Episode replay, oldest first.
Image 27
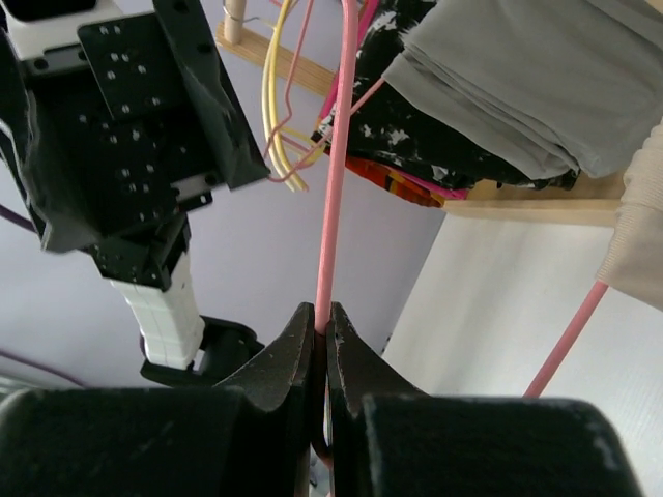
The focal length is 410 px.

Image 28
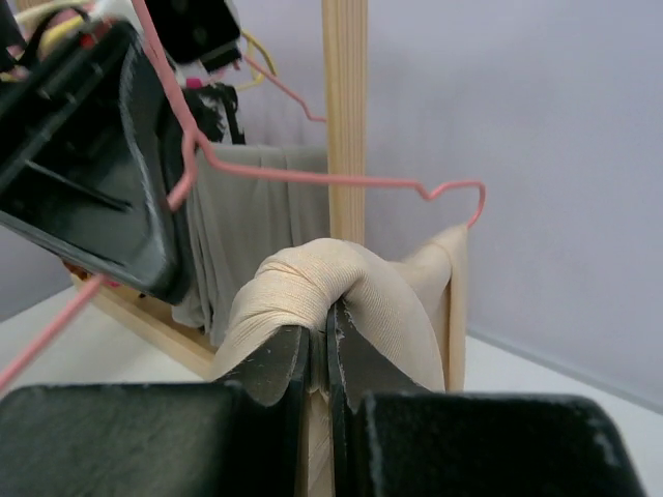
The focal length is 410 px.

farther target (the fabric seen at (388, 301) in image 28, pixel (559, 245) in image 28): pixel (559, 245) in image 28
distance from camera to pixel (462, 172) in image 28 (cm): 61.0
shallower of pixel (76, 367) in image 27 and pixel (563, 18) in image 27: pixel (563, 18) in image 27
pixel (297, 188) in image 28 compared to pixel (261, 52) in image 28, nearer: pixel (297, 188) in image 28
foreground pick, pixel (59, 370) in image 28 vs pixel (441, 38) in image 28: pixel (441, 38) in image 28
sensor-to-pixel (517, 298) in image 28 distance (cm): 65.2
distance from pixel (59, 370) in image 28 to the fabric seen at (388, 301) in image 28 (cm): 68.1
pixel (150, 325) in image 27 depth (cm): 42.2
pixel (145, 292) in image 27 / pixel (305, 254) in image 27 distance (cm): 57.2
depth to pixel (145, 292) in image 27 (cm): 36.3
